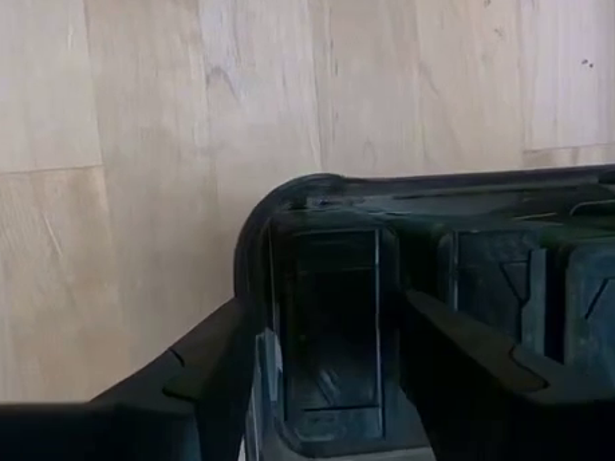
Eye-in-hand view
Who's closer to the camera, pixel x=245, y=36 or the dark grey block @ x=327, y=320? Use a full sentence. Answer: In the comparison between pixel x=245, y=36 and the dark grey block @ x=327, y=320, the closer to the camera is the dark grey block @ x=327, y=320.
Identify the one closer to the camera: pixel x=319, y=31 or pixel x=461, y=294. Use a full sentence. Answer: The nearer to the camera, of pixel x=319, y=31 and pixel x=461, y=294, is pixel x=461, y=294.
which one is more distant pixel x=515, y=77 or pixel x=133, y=19
Use a full sentence. Answer: From the camera's viewpoint, the farther of pixel x=515, y=77 and pixel x=133, y=19 is pixel x=515, y=77.
Work out which of pixel x=595, y=153 and pixel x=421, y=428 is closer to the camera. Use a full sentence. Answer: Between pixel x=595, y=153 and pixel x=421, y=428, the one more in the foreground is pixel x=421, y=428.
What's the 3D distance the dark grey block @ x=327, y=320 to pixel x=133, y=19, in inches? A rough figure will do. Use a full sentence. Answer: Going straight from the dark grey block @ x=327, y=320 to pixel x=133, y=19 covers 6 inches.
